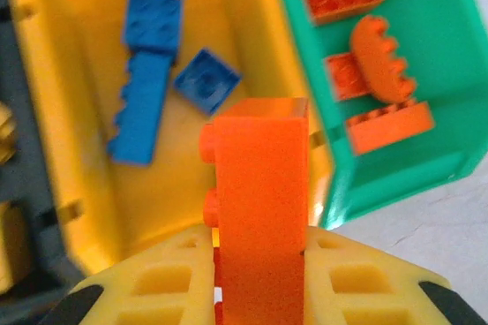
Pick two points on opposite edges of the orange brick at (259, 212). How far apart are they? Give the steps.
True span ≈ 1.8 cm
Edge pixels: (218, 212), (307, 212)
Apparent span = 307 − 218 = 89 px
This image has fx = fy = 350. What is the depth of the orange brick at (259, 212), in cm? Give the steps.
Depth = focal length × true span ÷ apparent span = 350 × 1.8 ÷ 89 = 7.1 cm
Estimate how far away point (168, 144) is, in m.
0.228
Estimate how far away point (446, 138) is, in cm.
24.1
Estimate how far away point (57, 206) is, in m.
0.141
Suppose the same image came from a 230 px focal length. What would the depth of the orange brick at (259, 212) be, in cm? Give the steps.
Depth = focal length × true span ÷ apparent span = 230 × 1.8 ÷ 89 = 4.7 cm
